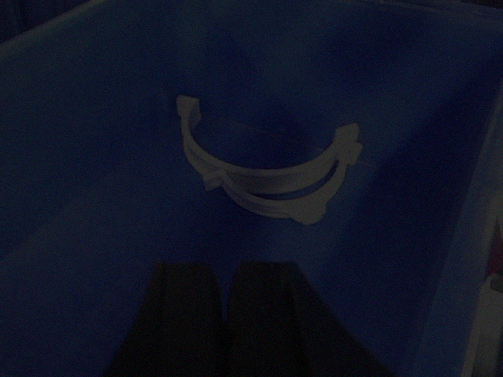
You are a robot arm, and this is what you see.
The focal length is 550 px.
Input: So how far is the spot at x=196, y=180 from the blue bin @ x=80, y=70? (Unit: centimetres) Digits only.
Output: 15.2
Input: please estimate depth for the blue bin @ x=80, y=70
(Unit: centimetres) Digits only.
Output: 43.3
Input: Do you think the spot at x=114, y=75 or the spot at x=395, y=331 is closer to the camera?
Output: spot at x=395, y=331
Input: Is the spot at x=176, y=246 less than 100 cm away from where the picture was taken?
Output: yes
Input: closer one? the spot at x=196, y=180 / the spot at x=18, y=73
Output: spot at x=18, y=73
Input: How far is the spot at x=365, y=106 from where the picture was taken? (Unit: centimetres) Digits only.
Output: 51.5
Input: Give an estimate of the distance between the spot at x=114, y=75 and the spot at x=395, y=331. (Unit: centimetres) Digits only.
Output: 30.7
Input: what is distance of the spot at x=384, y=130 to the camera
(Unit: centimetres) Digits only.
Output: 52.0
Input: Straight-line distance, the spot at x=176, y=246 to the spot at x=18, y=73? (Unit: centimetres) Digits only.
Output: 18.3
